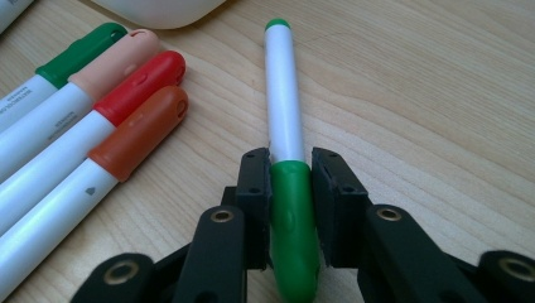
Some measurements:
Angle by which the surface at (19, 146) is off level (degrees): 35 degrees
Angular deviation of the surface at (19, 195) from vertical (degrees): 68 degrees
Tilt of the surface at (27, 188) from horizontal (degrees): 22 degrees
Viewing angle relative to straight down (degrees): 29 degrees
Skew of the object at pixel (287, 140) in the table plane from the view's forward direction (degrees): 2 degrees
